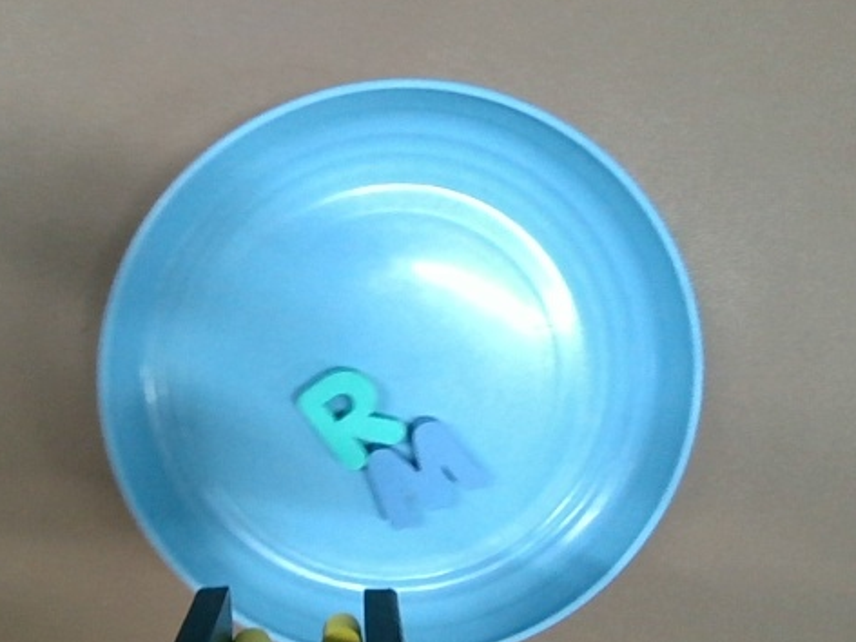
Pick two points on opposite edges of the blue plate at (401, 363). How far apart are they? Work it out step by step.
Real size ≈ 19.5 cm
Edges: (101, 353), (700, 380)
Apparent size = √((700 - 101)² + (380 - 353)²) = 600 px
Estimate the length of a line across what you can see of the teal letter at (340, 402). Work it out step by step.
Real size ≈ 2.9 cm
Edges: (322, 378), (372, 444)
Apparent size = √((372 - 322)² + (444 - 378)²) = 83 px
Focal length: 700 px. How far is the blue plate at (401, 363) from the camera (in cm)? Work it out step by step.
Depth = focal length × real size / apparent size = 700 × 19.5 / 600 = 22.8 cm
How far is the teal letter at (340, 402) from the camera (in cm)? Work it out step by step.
Depth = focal length × real size / apparent size = 700 × 2.9 / 83 = 24.5 cm
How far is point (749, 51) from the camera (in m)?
0.234
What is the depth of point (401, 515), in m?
0.252
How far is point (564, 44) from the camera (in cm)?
23.3
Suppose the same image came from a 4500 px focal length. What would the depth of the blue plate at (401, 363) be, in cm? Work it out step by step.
Depth = focal length × real size / apparent size = 4500 × 19.5 / 600 = 146.2 cm
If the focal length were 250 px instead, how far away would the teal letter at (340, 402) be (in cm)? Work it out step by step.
Depth = focal length × real size / apparent size = 250 × 2.9 / 83 = 8.7 cm
